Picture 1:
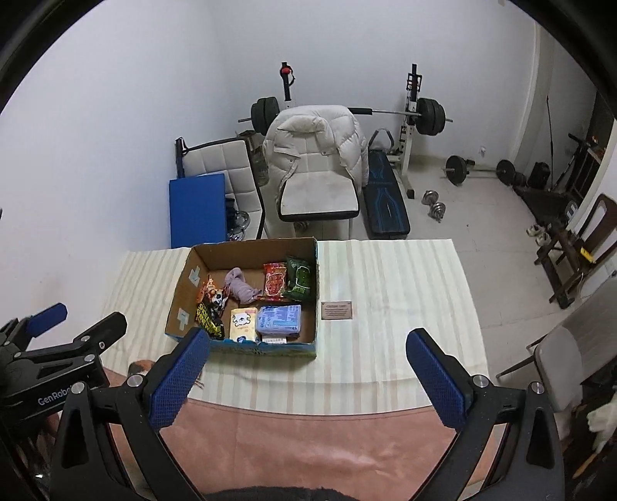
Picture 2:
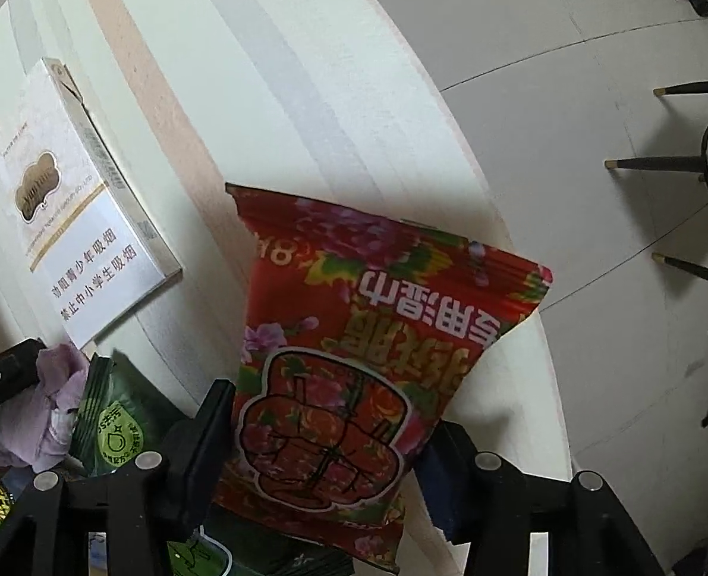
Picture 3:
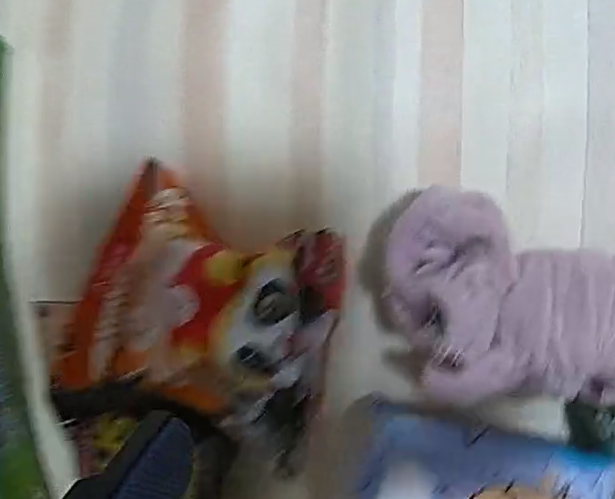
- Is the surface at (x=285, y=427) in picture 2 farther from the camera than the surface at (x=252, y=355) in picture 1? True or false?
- False
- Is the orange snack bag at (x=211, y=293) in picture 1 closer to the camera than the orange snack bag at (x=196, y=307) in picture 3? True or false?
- False
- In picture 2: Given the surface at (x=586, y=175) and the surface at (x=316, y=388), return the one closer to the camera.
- The surface at (x=316, y=388)
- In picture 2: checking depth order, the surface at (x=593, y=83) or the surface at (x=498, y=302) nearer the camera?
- The surface at (x=498, y=302)
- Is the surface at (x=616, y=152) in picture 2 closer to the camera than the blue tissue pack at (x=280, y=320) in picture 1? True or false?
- False
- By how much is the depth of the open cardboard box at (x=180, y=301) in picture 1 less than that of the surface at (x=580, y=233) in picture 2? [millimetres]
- 223 mm
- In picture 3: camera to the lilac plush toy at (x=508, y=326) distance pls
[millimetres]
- 169 mm
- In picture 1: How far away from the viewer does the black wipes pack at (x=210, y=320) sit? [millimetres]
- 506 mm
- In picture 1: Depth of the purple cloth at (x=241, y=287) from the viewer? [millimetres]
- 559 mm
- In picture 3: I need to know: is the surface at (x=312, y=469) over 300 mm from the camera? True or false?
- False
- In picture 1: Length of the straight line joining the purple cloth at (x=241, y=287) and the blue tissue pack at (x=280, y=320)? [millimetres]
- 137 mm
